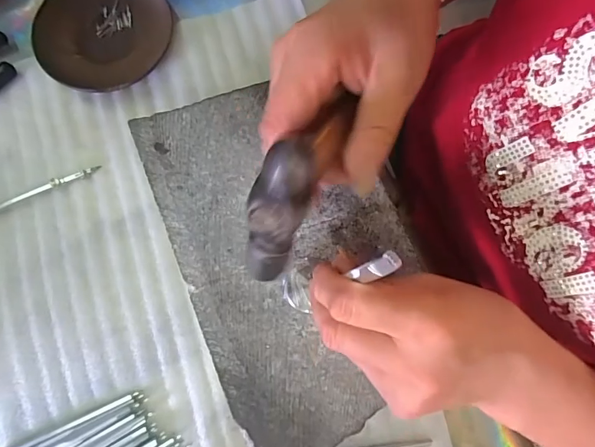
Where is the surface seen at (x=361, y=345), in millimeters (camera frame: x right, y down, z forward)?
(30, 57, 200)

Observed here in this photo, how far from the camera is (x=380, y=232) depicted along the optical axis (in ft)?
0.936

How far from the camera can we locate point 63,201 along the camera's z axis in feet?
1.083

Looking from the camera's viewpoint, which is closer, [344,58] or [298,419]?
[344,58]

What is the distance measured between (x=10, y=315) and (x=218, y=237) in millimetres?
177

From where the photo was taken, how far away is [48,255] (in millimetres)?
320

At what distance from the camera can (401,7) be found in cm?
18.7

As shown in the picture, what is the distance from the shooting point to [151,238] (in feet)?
1.073

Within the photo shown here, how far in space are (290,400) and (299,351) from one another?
0.029 metres

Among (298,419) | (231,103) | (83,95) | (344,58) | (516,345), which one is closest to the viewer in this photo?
(344,58)

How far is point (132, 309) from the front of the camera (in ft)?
1.037

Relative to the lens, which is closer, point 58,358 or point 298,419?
point 298,419

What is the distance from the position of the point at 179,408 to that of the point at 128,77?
0.892ft

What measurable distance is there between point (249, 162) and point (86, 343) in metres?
0.185

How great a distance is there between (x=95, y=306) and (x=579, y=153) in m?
0.329

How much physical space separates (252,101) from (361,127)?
0.131 metres

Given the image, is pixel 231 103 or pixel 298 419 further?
pixel 231 103

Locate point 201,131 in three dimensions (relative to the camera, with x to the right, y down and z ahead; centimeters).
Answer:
(-6.8, -6.5, 28.8)

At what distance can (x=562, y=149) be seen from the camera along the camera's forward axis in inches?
8.51

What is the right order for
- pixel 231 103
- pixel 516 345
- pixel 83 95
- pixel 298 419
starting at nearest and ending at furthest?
pixel 516 345 → pixel 298 419 → pixel 231 103 → pixel 83 95

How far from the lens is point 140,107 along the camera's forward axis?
347 mm

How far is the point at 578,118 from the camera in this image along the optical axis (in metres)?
0.207

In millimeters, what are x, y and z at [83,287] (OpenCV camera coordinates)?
(-167, 50, 318)
